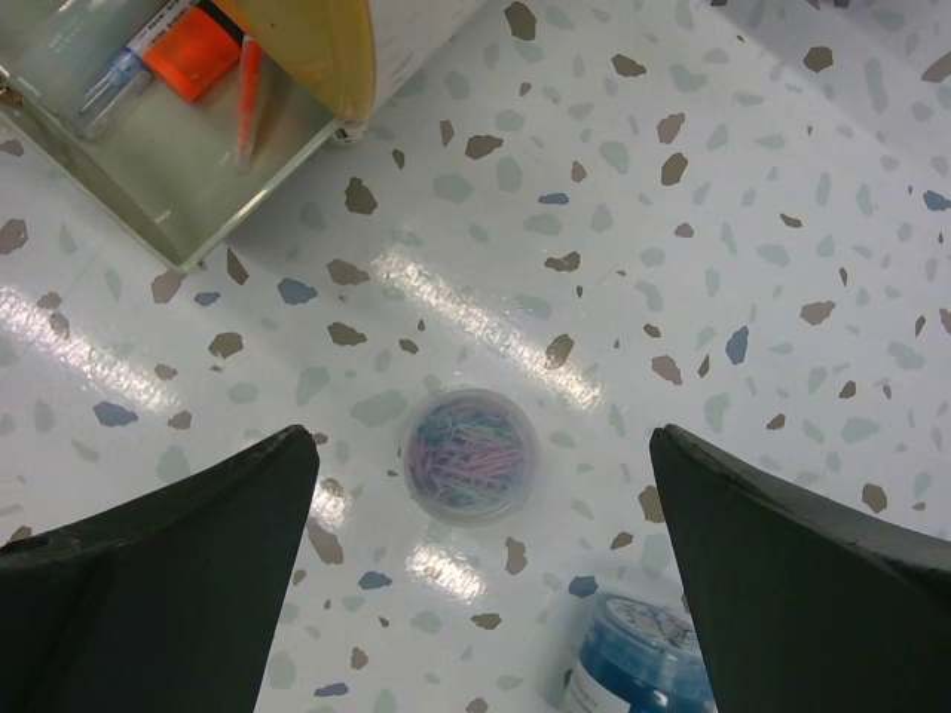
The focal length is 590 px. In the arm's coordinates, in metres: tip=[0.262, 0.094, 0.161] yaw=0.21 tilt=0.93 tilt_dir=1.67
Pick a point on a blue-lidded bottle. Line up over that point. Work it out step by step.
Blue-lidded bottle: at (639, 661)
Where the gripper would land: (446, 417)
Offset right in the picture: about 0.083 m
Offset up in the picture: about -0.108 m
Picture right, in the arm's axes = (cos(yaw), sin(yaw)) = (cos(0.21), sin(0.21)) = (0.978, 0.208)
Picture up, in the arm's axes = (-sin(yaw), cos(yaw)) = (-0.208, 0.978)
Move = offset right * picture right + offset up * picture up = 0.083 * (0.978, 0.208) + (-0.108) * (-0.208, 0.978) = (0.104, -0.088) m
Target = tip + move = (0.262, 0.094) + (0.104, -0.088) = (0.366, 0.006) m
Distance to move = sqrt(0.104^2 + (-0.088)^2) = 0.136 m
Lined up before the move (within 0.02 m)? 0.136 >= 0.02, so no
